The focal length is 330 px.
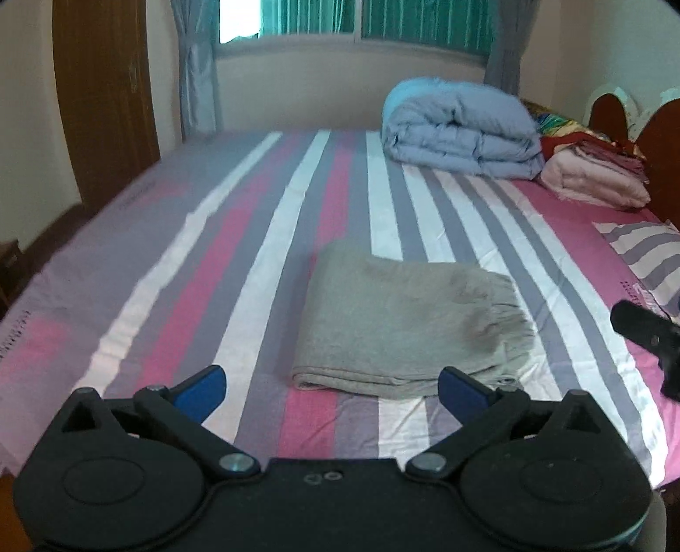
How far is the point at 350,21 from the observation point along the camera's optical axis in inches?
53.74

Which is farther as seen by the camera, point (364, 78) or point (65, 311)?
point (364, 78)

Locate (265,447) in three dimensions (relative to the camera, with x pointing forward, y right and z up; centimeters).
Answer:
(28.8, -7.4, -17.1)

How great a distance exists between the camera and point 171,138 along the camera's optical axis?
161.5 cm

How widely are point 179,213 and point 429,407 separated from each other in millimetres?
653

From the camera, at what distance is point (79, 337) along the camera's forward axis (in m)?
0.38

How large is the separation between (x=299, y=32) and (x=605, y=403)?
6.373ft

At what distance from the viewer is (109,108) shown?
4.634 ft

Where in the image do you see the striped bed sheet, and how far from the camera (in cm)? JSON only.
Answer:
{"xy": [236, 239], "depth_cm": 59.2}

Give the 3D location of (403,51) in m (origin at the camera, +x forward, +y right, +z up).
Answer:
(1.408, 0.335, 1.195)

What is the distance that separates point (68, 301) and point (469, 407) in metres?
0.64

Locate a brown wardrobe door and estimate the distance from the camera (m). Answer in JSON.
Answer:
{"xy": [104, 91], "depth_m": 1.340}

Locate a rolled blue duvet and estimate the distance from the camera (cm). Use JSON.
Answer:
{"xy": [463, 130], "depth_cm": 87.9}

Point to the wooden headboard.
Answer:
[664,138]

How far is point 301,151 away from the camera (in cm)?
102.6

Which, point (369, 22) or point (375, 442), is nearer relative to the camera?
point (375, 442)

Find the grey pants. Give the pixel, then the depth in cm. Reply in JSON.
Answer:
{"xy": [407, 319], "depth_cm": 40.0}

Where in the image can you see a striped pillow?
(652, 258)

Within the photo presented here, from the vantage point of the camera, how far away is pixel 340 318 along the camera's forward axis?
392 millimetres

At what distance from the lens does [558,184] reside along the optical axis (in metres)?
0.87

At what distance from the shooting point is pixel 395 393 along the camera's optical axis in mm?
340

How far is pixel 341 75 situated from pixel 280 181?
106.0 centimetres
